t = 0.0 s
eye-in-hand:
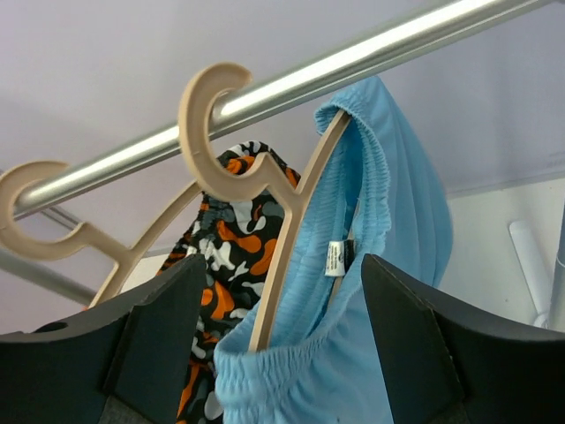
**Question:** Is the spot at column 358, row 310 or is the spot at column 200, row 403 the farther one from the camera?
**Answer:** The spot at column 200, row 403.

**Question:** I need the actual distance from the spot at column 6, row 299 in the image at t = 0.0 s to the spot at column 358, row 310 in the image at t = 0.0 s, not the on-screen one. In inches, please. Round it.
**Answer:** ~33 inches.

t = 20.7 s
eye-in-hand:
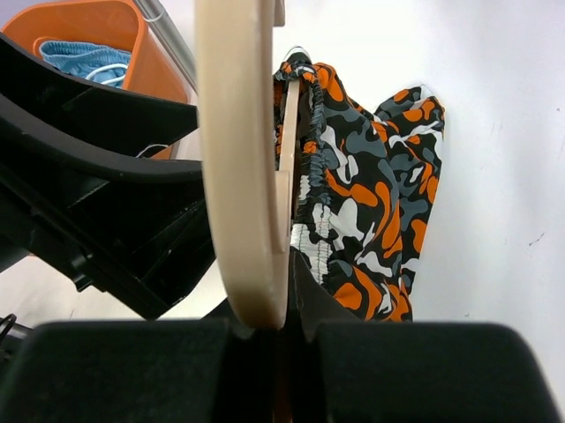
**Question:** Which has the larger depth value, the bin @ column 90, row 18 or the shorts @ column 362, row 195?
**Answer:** The bin.

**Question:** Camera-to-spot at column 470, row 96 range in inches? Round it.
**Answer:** ~20 inches.

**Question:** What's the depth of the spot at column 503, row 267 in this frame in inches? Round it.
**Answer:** ~17 inches.

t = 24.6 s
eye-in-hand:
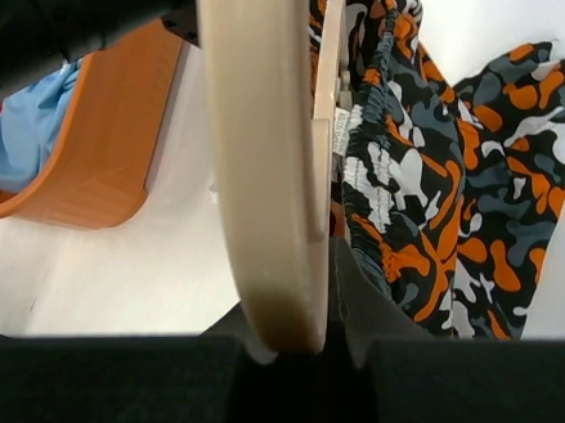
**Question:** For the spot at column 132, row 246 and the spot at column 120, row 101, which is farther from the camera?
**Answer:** The spot at column 132, row 246.

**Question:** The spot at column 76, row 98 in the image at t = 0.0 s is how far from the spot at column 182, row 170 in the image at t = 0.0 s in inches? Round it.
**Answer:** ~9 inches.

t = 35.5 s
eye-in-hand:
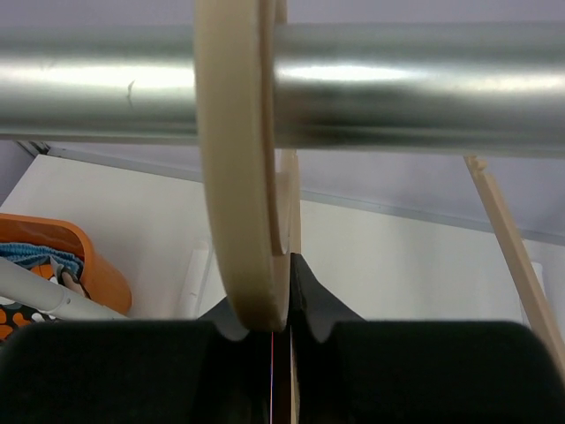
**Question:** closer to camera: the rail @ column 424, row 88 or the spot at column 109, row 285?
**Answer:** The rail @ column 424, row 88.

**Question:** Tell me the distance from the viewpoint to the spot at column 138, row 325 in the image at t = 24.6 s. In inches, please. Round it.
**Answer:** ~22 inches.

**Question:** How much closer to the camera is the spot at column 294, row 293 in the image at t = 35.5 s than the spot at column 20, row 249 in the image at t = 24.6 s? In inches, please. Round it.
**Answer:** 22 inches.

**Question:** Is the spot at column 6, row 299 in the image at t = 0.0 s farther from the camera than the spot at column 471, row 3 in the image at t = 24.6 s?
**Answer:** Yep.

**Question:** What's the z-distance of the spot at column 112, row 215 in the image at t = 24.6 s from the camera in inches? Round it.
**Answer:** ~22 inches.

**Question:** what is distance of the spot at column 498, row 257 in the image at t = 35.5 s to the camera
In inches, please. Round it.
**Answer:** ~22 inches.

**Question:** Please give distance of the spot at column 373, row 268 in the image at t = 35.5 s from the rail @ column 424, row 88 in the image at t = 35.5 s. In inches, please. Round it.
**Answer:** ~21 inches.

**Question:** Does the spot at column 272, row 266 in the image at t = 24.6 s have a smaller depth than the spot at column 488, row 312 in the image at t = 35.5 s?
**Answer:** Yep.

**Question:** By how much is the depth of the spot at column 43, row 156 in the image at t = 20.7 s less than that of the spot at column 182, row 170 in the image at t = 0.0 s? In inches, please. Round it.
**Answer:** 24 inches.

